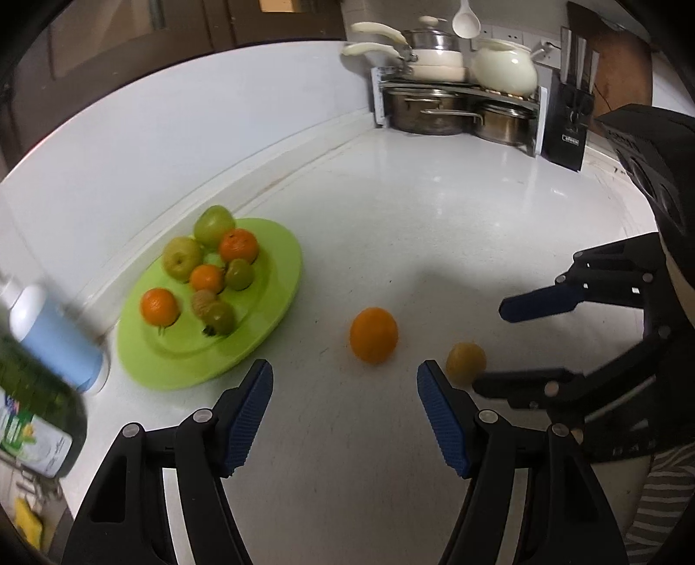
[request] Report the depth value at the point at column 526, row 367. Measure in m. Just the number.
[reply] 0.16
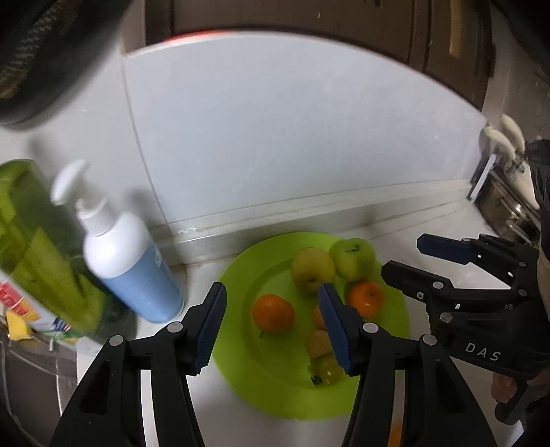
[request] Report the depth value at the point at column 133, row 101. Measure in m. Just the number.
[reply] 0.12
